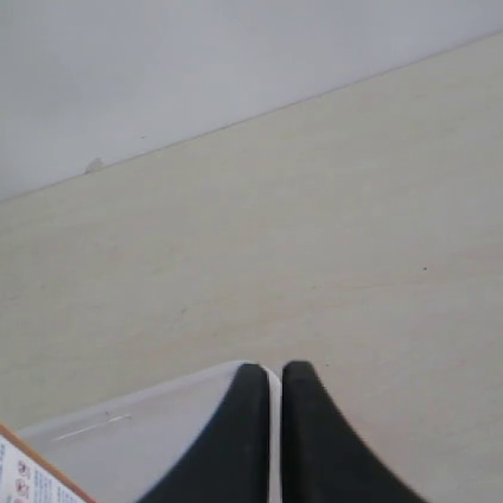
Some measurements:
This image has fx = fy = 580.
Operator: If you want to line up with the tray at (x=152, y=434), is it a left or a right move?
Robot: Left
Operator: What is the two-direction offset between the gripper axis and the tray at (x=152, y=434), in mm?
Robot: Left: 63 mm / down: 130 mm
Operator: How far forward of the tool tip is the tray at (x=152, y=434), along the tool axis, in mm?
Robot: ~160 mm
